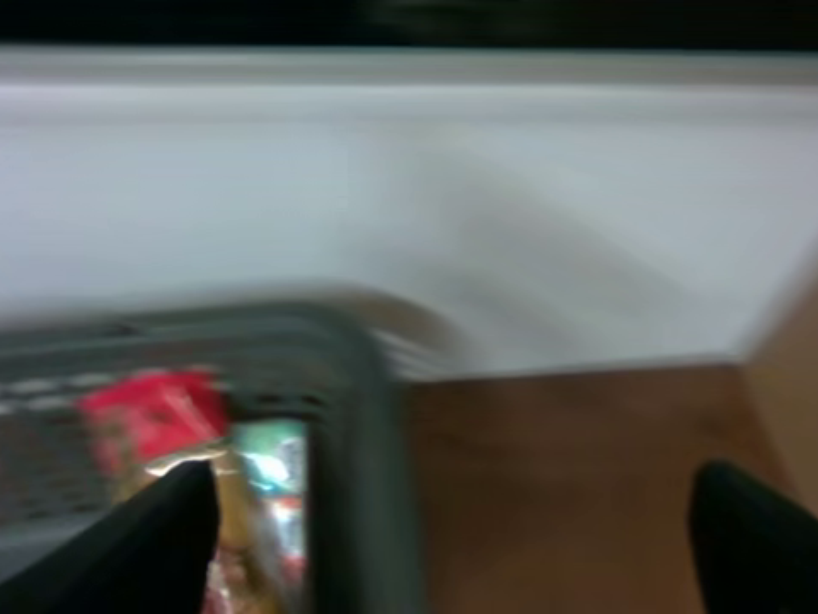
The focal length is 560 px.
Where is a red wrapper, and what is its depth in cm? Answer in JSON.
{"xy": [150, 418], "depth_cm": 37.2}
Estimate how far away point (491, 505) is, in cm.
58.2
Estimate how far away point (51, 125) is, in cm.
35.6
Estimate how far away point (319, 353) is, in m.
0.377
